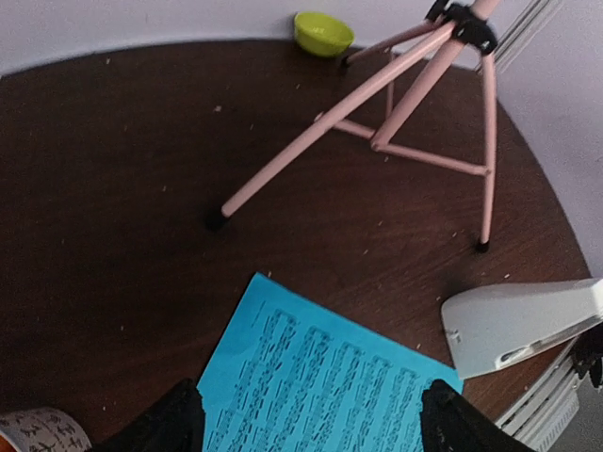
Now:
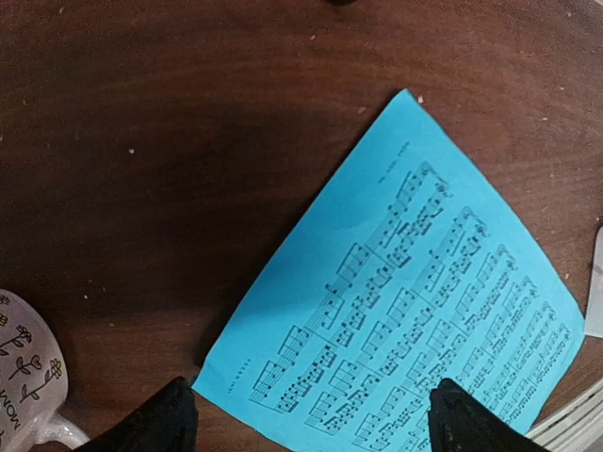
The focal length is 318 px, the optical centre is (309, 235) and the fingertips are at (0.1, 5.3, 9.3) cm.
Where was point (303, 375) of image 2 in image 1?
[235, 438]
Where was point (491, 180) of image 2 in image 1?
[327, 306]
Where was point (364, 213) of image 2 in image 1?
[246, 344]
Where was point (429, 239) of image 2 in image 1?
[291, 350]
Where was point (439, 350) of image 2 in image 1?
[321, 414]
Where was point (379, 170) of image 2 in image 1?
[250, 320]
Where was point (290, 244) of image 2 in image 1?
[211, 367]
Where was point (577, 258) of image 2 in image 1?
[424, 331]
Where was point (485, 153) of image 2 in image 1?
[319, 291]
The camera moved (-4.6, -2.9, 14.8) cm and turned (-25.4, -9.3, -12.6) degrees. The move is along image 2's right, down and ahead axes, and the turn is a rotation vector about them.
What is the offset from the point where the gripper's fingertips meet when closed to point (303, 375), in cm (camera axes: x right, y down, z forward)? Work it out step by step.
Match in image 1: (235, 438)
Lens distortion: too large to triangulate
Depth: about 16.5 cm
Right of the camera: about -0.4 cm
Down from the camera: about 7.8 cm
Offset = (right, down, depth) - fingertips = (-0.4, 7.8, 16.5) - (0.1, 5.3, 9.3) = (-0.5, 2.5, 7.2) cm
If I closed now, would that point be between the fingertips? no
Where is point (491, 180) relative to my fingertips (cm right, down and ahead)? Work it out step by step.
Match in image 1: (327, 306)
Lens distortion: too large to triangulate
Depth: about 18.2 cm
Right of the camera: about 11.8 cm
Down from the camera: about -3.6 cm
Offset = (right, down, depth) - fingertips = (11.8, -3.6, 18.2) - (0.1, 5.3, 9.3) = (11.7, -8.9, 8.9) cm
If I closed now, would that point be between the fingertips? no
